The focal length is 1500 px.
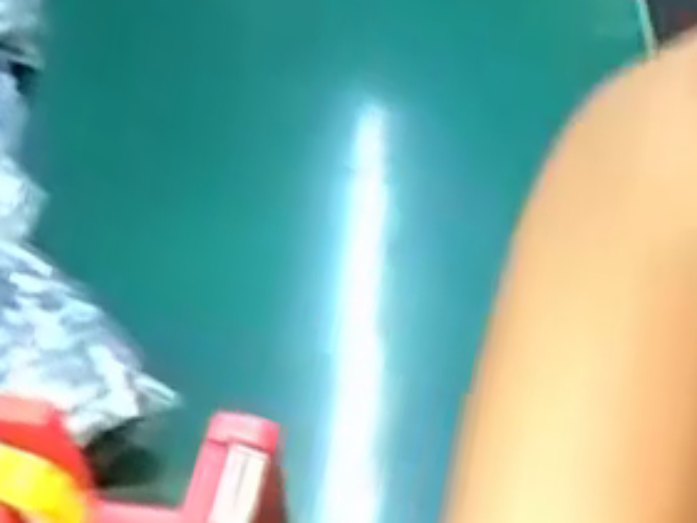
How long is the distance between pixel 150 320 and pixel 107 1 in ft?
1.75

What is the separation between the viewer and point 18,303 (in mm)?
487

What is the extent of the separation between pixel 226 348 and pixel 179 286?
12.2 cm

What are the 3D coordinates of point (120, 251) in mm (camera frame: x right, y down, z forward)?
(-267, -12, 1785)

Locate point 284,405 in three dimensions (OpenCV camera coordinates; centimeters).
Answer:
(-8.4, 18.9, 198.9)

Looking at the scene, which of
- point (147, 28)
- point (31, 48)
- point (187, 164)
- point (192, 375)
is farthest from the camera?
point (192, 375)

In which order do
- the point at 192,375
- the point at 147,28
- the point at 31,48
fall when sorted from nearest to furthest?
the point at 31,48 → the point at 147,28 → the point at 192,375

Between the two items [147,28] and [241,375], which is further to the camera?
[241,375]

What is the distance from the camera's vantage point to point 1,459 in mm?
370

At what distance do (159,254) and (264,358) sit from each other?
0.22 meters

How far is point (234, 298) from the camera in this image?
1871mm

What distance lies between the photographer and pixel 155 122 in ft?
5.32

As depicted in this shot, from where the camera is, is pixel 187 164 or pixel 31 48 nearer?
pixel 31 48

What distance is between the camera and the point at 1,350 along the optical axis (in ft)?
1.57

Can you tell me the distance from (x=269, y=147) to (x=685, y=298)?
1323 millimetres

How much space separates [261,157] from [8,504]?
4.203ft

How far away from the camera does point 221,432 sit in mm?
379

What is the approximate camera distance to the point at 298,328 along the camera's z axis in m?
1.89

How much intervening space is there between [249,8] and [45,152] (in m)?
0.38

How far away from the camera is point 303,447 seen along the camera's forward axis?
200.2 centimetres

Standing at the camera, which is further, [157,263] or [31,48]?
[157,263]

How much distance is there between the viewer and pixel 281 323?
1871 millimetres

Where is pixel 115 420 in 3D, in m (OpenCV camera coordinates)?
(-0.067, 0.046, 0.443)
